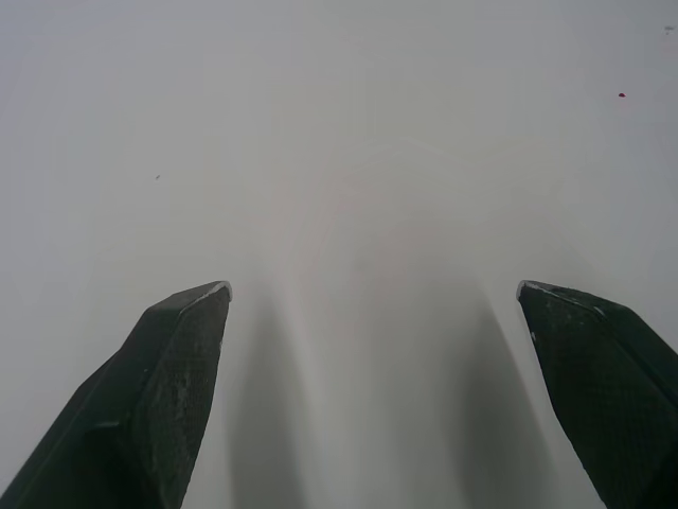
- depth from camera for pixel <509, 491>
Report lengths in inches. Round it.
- About 4 inches.
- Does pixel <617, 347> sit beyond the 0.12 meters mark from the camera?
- No.
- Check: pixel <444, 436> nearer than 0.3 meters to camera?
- Yes.
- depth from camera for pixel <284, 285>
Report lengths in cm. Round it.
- About 13 centimeters.
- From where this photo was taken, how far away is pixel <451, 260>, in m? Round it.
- About 0.13 meters.
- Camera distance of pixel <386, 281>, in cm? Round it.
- About 12 centimeters.
